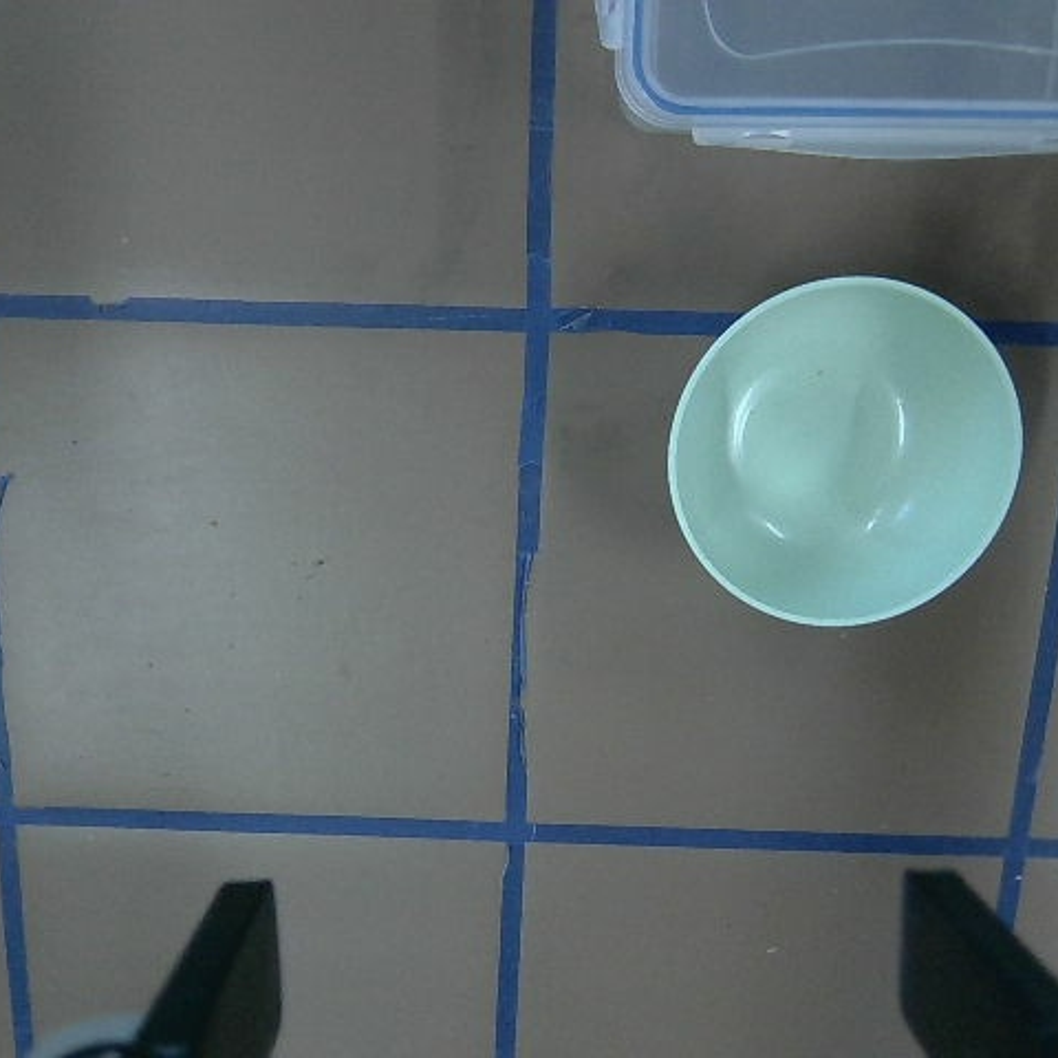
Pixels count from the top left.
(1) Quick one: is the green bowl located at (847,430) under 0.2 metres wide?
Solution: Yes.
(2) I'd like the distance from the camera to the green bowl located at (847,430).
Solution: 0.438 metres.
